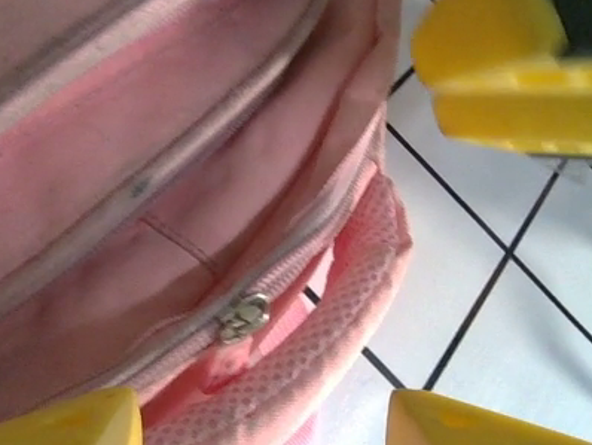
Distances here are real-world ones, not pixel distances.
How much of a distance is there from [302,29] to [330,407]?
0.465 ft

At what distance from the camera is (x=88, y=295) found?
0.484ft

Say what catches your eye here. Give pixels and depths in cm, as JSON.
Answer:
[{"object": "table", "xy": [479, 350], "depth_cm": 27.6}, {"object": "backpack", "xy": [48, 140], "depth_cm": 15.0}]

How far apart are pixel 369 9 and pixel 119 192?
107 mm

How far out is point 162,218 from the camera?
15.9 cm

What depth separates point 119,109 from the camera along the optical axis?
0.157 metres

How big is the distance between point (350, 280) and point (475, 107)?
71 mm

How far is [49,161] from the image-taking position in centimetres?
14.9

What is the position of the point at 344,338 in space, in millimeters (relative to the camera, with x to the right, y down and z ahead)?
(13, 32, 165)

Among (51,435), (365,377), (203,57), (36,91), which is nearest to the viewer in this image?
(51,435)

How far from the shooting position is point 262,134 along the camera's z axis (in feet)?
0.576

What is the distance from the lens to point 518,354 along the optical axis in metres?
0.285

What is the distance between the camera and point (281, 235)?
154mm

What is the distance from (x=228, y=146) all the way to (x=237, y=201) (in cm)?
1.9

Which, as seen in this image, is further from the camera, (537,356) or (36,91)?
(537,356)

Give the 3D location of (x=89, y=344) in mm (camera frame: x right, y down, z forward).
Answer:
(-51, 30, 143)

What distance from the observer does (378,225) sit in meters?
0.191

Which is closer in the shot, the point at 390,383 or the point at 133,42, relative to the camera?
the point at 133,42
